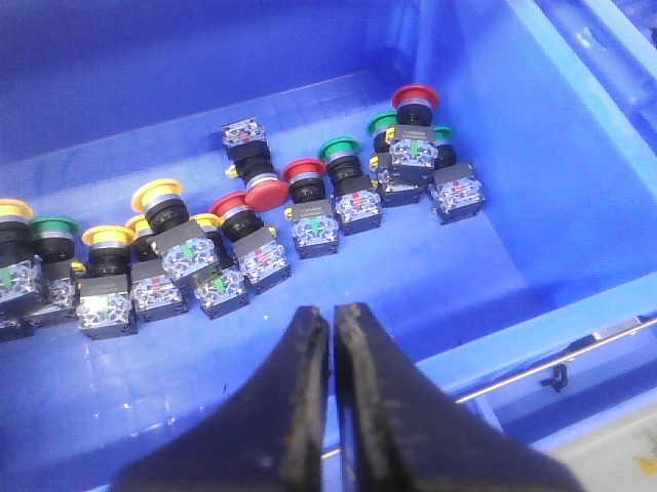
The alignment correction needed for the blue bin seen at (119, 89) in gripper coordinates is 16 cm left and 3 cm up.
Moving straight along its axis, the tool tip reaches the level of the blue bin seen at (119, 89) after 33 cm.
